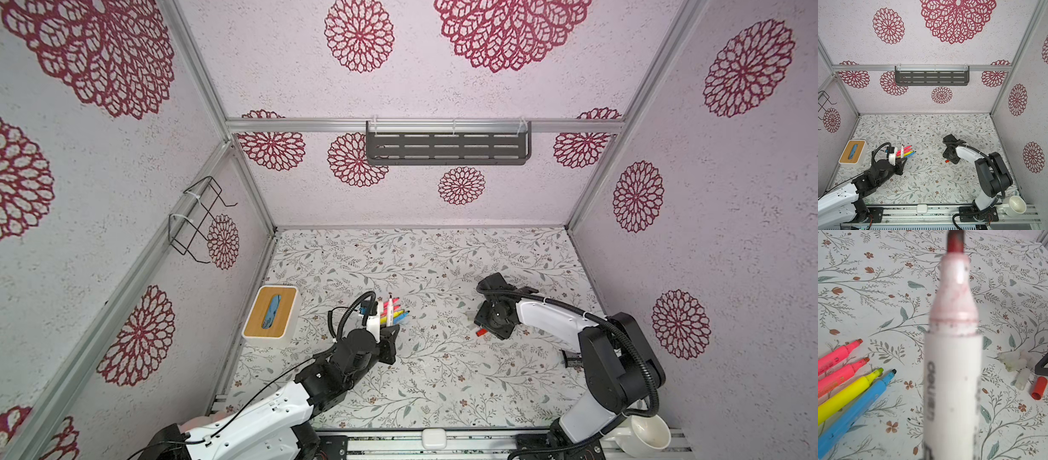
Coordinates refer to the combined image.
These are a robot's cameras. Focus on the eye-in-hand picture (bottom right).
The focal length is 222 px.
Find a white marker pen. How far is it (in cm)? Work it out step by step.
Pixel: (953, 389)
Edges: (923, 382), (978, 384)
Size in pixels = √((978 − 923)² + (384 − 382)²) = 55 px
True size ≈ 1.4 cm
Distance = focal length × true size ÷ size in pixels = 222 × 1.4 ÷ 55 = 5.7 cm
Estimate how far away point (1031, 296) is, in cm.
53.5
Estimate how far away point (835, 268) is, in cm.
36.0
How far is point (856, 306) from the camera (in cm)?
33.2
